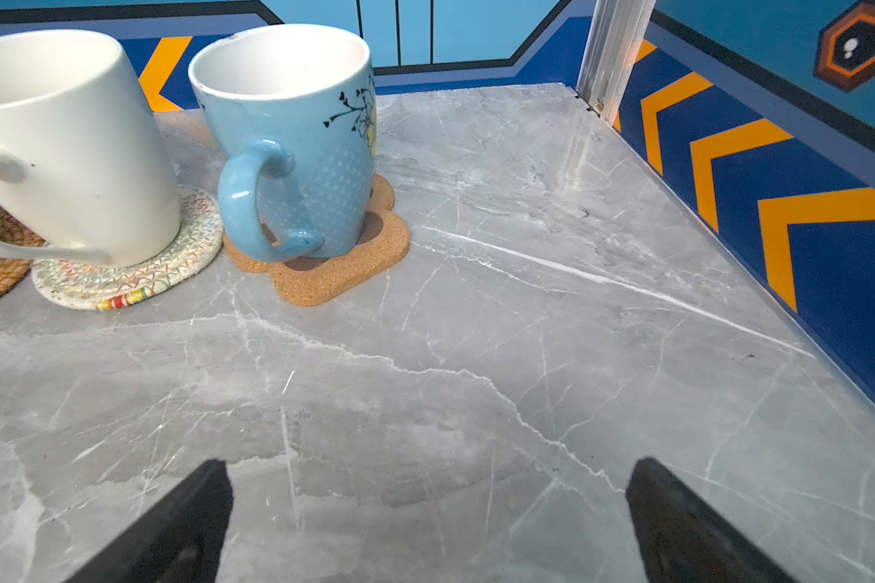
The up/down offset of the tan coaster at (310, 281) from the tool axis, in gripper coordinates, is 3.0 cm down.
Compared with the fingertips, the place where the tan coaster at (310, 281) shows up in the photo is higher.
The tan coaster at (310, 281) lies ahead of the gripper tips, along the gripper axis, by 14.0 cm.
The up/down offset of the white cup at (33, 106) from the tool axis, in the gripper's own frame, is 6.6 cm up.
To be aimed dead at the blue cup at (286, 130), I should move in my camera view up.
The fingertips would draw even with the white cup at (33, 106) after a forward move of 10.8 cm.
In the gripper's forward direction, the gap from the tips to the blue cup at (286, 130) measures 11.0 cm.
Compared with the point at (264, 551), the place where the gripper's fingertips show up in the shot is higher.
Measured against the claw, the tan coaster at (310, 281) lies left.
